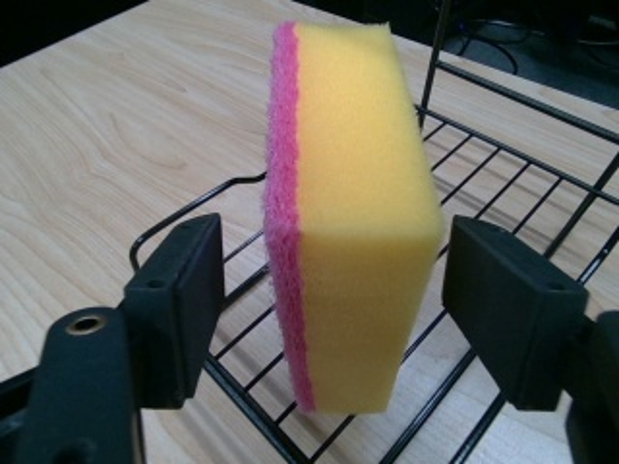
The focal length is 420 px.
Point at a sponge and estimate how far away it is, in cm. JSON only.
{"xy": [354, 227], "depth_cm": 6.7}
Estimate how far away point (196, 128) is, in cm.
32.0
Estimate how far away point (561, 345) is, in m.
0.072
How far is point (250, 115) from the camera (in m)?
0.327
